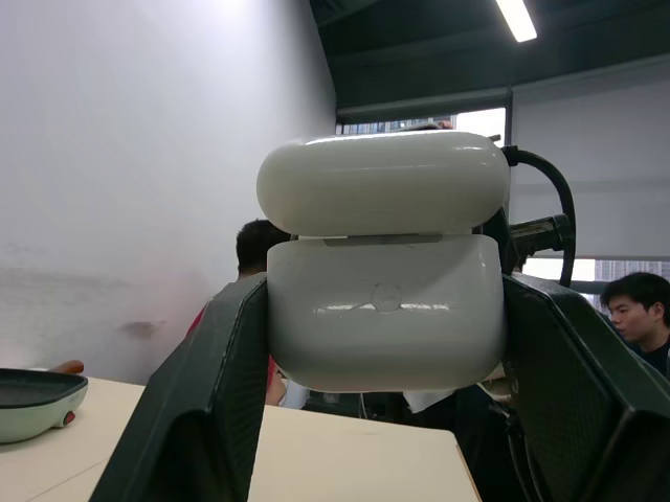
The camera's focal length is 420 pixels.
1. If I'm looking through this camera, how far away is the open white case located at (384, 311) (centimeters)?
about 8.5 cm
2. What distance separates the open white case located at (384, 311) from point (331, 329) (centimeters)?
about 1.2 cm
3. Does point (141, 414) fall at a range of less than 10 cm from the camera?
yes
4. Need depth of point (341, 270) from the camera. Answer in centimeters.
about 8.8 cm
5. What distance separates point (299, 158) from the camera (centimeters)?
about 8.3 cm
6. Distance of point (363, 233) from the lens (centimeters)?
about 8.8 cm
